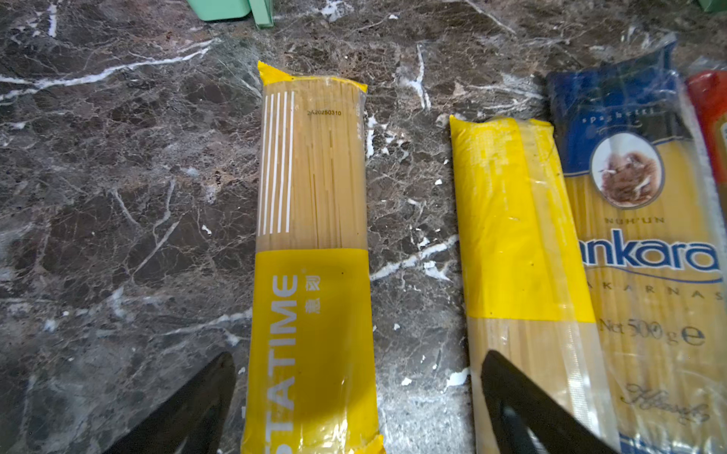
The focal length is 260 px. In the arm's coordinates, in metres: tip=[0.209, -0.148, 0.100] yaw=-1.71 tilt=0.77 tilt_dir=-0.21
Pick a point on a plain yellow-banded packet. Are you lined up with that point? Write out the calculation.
Plain yellow-banded packet: pixel (531, 319)
Going straight down, the gripper lands at: (346, 342)
Offset right in the picture ≈ 0.116 m
Offset up in the picture ≈ 0.011 m
Picture right, in the arm's axes = (cos(yaw), sin(yaw)) = (cos(-1.71), sin(-1.71)) = (-0.139, -0.990)
Picture up, in the arm's axes = (-sin(yaw), cos(yaw)) = (0.990, -0.139)
Move = offset right * picture right + offset up * picture up = 0.116 * (-0.139, -0.990) + 0.011 * (0.990, -0.139) = (-0.005, -0.116) m
Target = tip + move = (0.209, -0.148) + (-0.005, -0.116) = (0.204, -0.264) m
Distance to move = sqrt((-0.005)^2 + (-0.116)^2) = 0.116 m
Lined up (within 0.02 m)? 0.116 >= 0.02, so no
